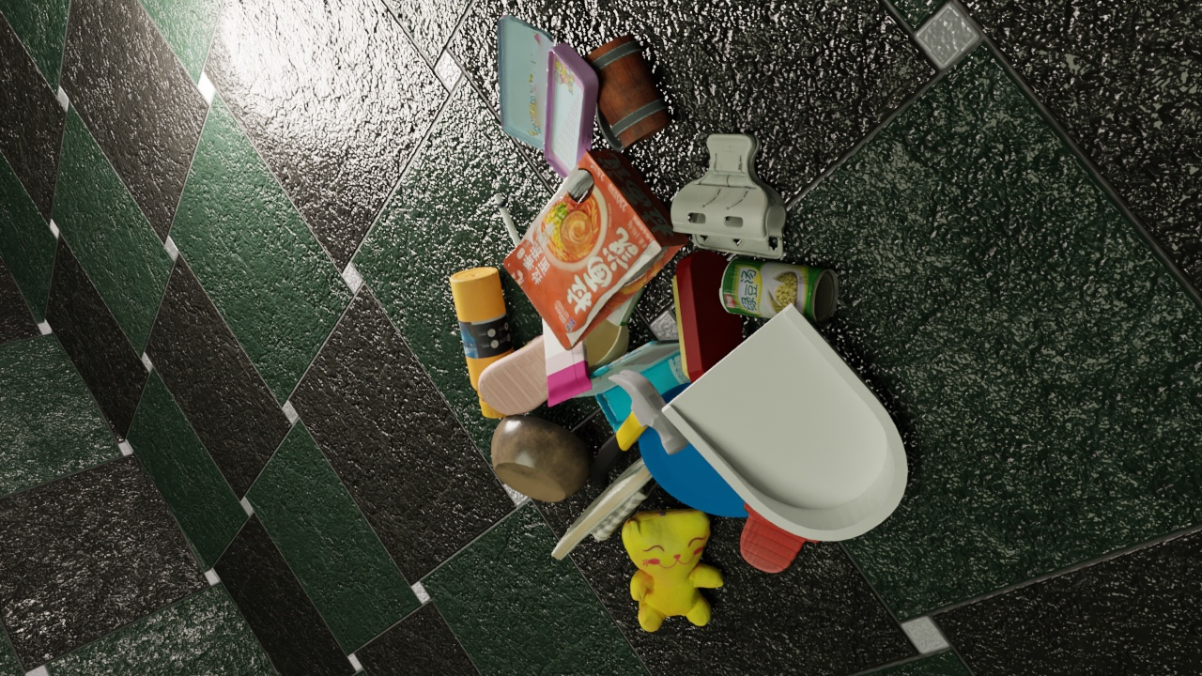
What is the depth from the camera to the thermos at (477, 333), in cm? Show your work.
Edges: (472, 268), (503, 417)
Physical size across the line of sight ≈ 24.1 cm
Size in the image = √((503 − 472)² + (417 − 268)²) = 152 px
Focal length ≈ 860 px
Depth = focal length × physical size / size in the image = 860 × 24.1 / 152 = 136.4 cm
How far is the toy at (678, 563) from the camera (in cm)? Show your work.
Edges: (653, 511), (653, 632)
Physical size across the line of sight ≈ 17.6 cm
Size in the image = 632 − 511 = 121 px
Depth = focal length × physical size / size in the image = 860 × 17.6 / 121 = 125.1 cm
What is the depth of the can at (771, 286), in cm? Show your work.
Edges: (720, 285), (838, 298)
Physical size across the line of sight ≈ 13.7 cm
Size in the image = √((838 − 720)² + (298 − 285)²) = 119 px
Depth = focal length × physical size / size in the image = 860 × 13.7 / 119 = 99.0 cm
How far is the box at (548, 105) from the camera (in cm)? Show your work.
Edges: (505, 15), (567, 177)
Physical size across the line of sight ≈ 21.6 cm
Size in the image = √((567 − 505)² + (177 − 15)²) = 173 px
Depth = focal length × physical size / size in the image = 860 × 21.6 / 173 = 107.4 cm
